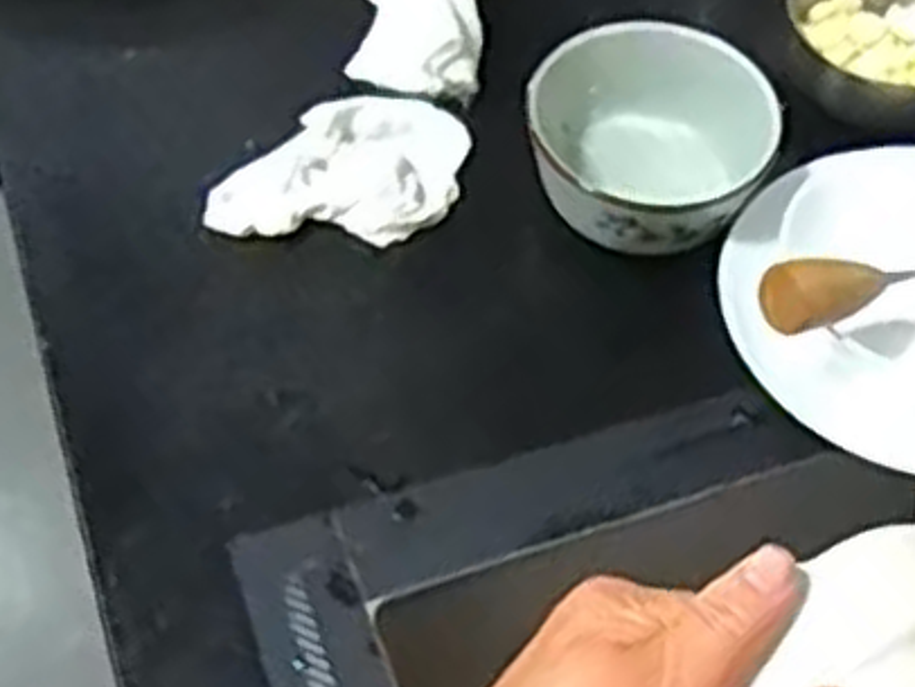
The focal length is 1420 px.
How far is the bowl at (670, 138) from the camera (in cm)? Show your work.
Opposite edges: (528, 138), (783, 138)
Real span ≈ 13.0 cm
Span in the image = 783 - 528 = 255 px
Distance from the camera = focal length · real span / span in the image = 1420 · 13.0 / 255 = 72.4 cm
